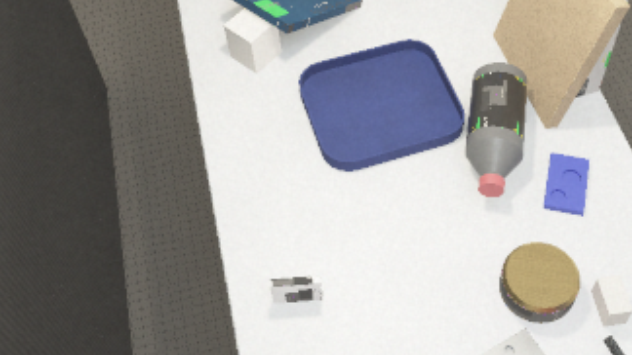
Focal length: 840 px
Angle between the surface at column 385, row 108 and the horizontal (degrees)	0°
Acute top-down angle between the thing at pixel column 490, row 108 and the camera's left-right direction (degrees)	80°
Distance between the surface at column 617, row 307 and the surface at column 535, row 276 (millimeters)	90 mm
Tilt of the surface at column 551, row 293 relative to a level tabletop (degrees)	0°
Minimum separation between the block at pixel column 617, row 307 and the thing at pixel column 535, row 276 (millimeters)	17 mm
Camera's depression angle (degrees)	57°
